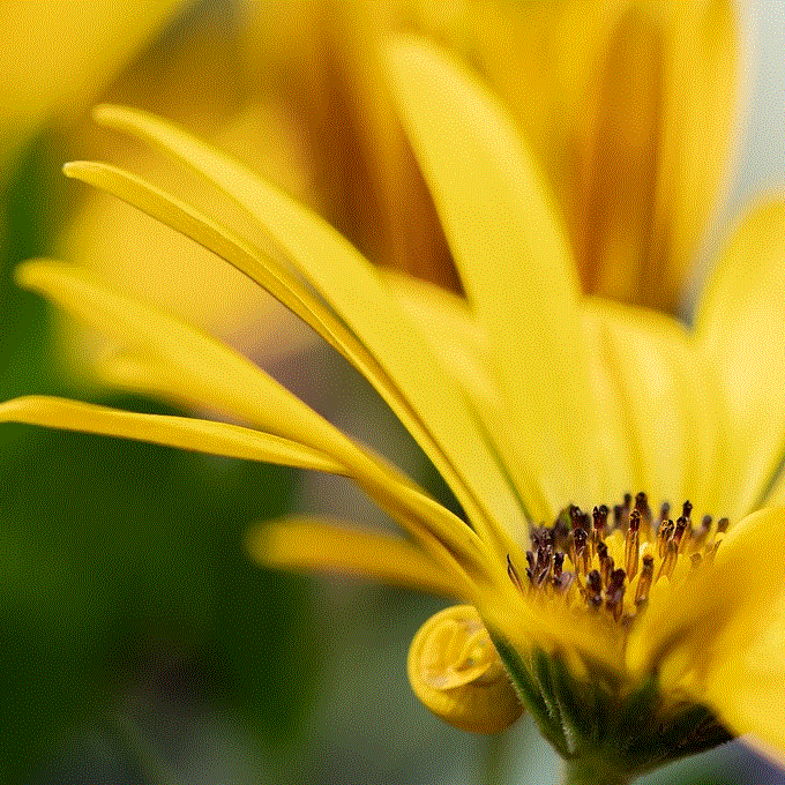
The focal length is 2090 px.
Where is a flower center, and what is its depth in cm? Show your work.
Pixel: (615, 554)
Edges: (509, 575), (727, 528)
Span in the image = sqrt((727 - 509)**2 + (575 - 528)**2) = 223 px
Actual span ~ 1.2 cm
Depth = focal length * actual span / span in the image = 2090 * 1.2 / 223 = 11.2 cm
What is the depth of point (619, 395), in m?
0.120
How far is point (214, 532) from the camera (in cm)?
13.9
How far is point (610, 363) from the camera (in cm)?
12.1
